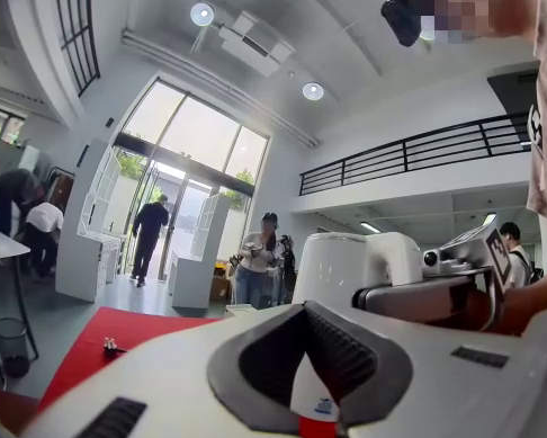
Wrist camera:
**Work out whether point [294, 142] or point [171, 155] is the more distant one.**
point [294, 142]

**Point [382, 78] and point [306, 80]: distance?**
1.86 m

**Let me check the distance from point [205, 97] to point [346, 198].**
3.89 m

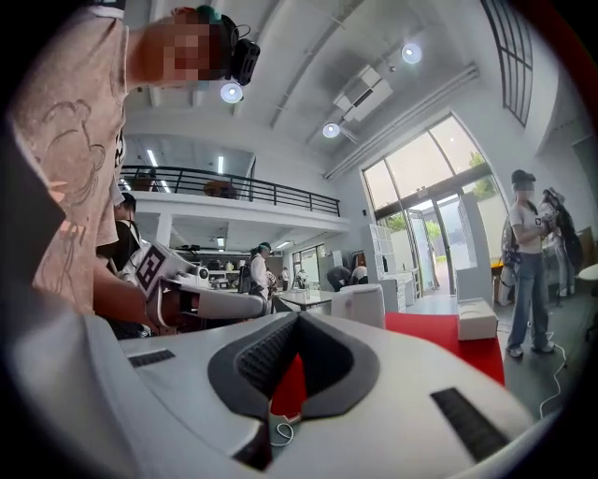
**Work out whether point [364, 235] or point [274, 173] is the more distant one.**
point [274, 173]

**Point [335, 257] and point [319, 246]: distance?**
1.40 m

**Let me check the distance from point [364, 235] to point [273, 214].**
2.02 m

